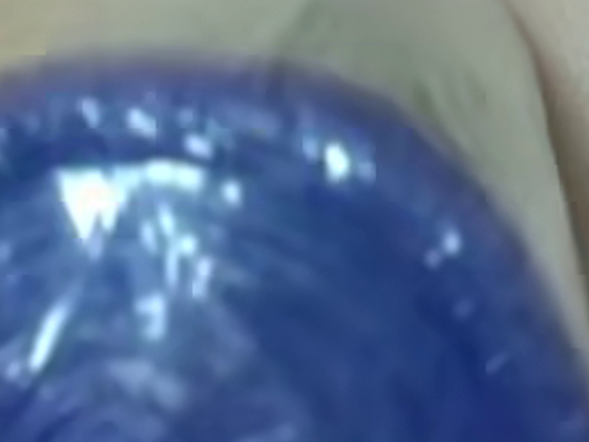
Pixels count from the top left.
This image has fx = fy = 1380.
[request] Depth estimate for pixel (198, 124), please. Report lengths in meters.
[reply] 0.088 metres
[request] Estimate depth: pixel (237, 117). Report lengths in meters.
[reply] 0.087 metres
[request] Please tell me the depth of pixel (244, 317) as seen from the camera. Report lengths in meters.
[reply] 0.090 metres
